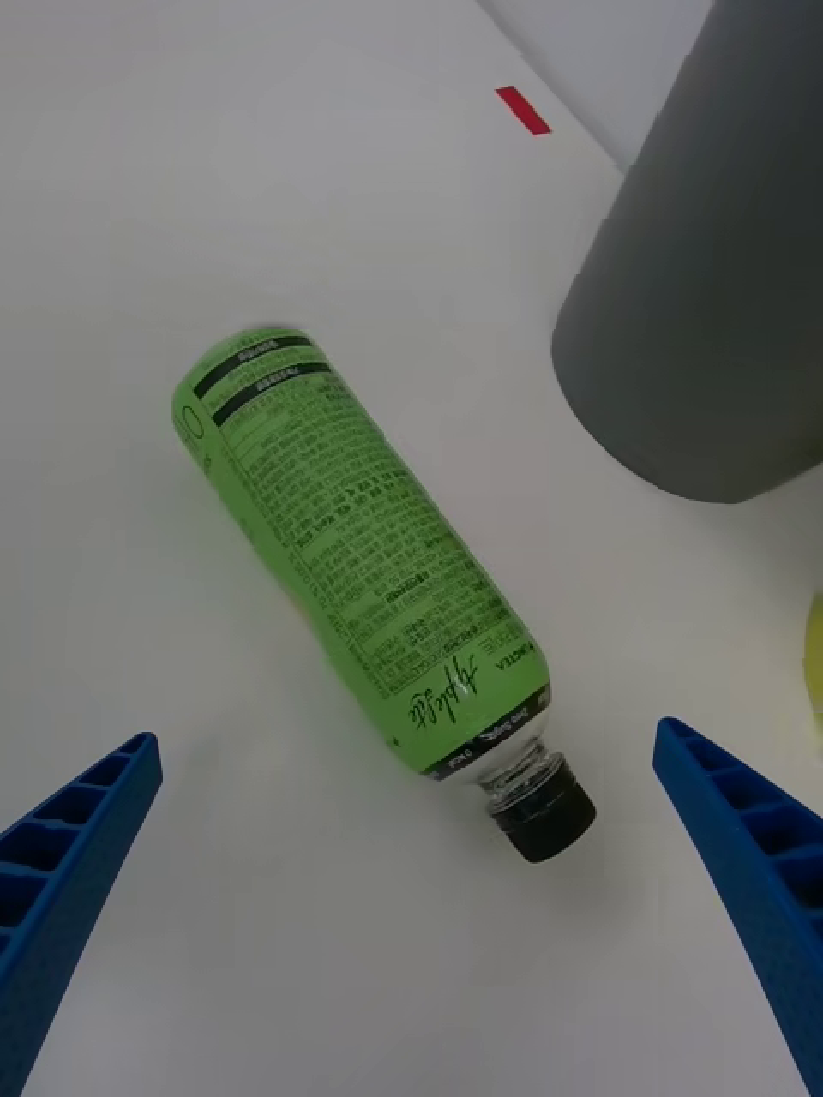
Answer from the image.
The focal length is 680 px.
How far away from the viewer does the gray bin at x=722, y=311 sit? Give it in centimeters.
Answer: 25.4 centimeters.
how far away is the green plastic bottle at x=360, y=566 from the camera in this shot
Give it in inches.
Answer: 8.4 inches.
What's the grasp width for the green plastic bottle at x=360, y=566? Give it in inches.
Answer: 2.3 inches.
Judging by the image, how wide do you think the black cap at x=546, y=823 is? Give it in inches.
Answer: 1.1 inches.
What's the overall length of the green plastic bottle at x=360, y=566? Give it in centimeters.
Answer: 20.2 centimeters.
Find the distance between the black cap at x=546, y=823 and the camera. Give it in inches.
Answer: 8.4 inches.
